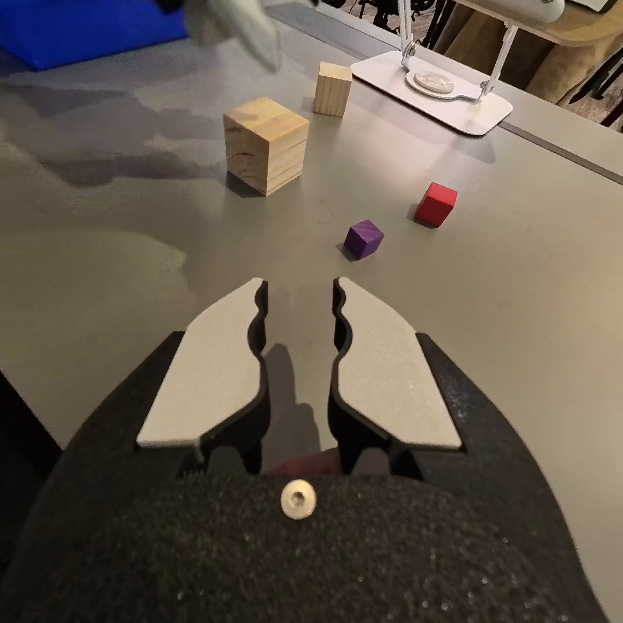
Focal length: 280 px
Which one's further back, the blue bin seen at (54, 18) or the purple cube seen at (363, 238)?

blue bin

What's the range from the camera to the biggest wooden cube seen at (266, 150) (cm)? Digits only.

21.9

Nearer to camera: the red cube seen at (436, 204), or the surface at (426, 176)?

red cube seen at (436, 204)

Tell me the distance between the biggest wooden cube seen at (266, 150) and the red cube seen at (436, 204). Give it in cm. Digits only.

15.4

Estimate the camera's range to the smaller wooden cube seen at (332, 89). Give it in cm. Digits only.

32.2

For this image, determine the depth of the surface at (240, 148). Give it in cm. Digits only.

23.4

